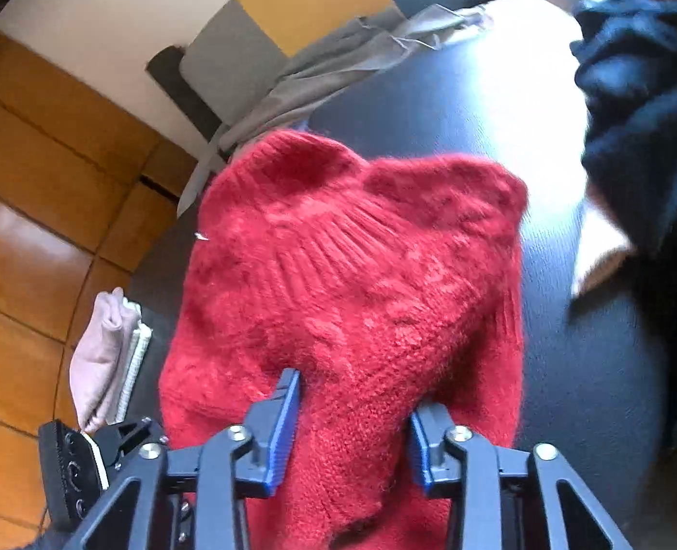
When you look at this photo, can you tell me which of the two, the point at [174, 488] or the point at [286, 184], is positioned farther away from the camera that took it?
point at [286, 184]

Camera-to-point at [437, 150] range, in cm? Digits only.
22.6

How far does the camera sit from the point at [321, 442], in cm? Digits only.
9.1

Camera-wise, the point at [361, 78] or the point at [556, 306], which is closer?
point at [556, 306]

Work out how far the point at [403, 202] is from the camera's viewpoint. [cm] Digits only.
12.9

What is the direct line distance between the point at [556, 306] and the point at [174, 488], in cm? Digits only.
17.8

